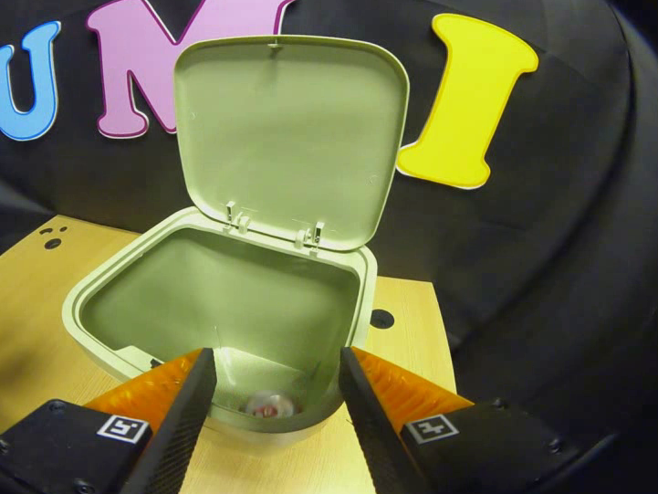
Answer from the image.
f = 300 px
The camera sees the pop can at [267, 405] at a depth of 0.338 m.
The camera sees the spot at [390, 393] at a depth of 0.102 m.
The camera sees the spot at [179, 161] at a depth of 0.416 m.
